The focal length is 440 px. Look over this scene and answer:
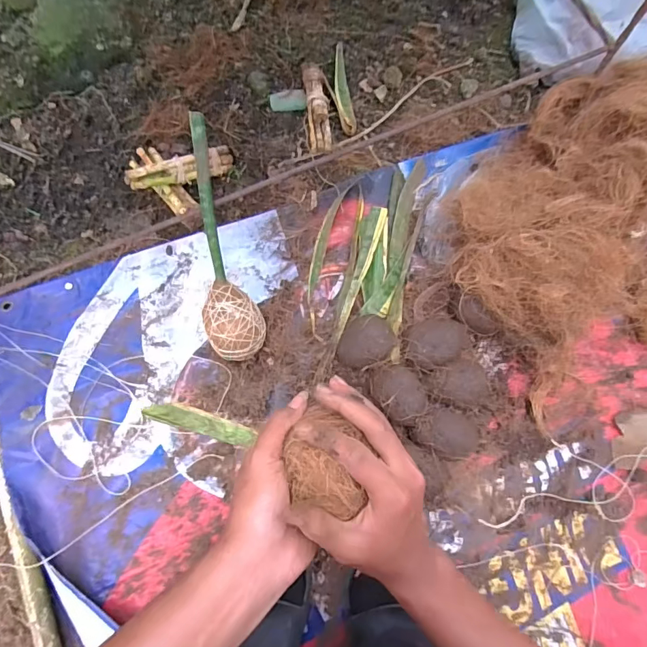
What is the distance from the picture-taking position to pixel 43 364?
0.555m

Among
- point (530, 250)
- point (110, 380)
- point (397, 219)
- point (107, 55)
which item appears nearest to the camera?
point (530, 250)

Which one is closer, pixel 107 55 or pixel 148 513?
pixel 148 513

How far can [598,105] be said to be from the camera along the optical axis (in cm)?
47.7

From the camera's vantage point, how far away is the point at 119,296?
0.591m

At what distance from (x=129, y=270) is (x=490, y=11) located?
2.394 ft

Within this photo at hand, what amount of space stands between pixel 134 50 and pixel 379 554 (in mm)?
790

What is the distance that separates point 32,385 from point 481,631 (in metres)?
0.541

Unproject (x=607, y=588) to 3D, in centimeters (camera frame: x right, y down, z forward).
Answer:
(33.2, 30.9, 51.0)

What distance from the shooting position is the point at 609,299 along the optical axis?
0.493 meters

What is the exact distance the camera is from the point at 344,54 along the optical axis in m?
0.702

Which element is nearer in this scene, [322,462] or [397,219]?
[322,462]

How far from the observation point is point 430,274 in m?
0.610

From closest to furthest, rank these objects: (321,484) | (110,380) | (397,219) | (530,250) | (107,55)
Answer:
1. (321,484)
2. (530,250)
3. (110,380)
4. (397,219)
5. (107,55)

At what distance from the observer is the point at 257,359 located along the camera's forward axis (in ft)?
1.851

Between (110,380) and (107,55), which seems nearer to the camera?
(110,380)

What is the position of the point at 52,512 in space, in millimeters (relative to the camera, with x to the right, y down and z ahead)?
(-308, 215, 496)

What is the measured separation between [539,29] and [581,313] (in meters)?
0.475

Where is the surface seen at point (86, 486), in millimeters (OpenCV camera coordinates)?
(-279, 192, 515)

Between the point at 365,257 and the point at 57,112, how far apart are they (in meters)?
0.530

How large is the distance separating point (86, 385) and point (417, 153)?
0.558m

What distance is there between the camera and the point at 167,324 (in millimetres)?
578

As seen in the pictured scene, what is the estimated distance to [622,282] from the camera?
0.483 meters
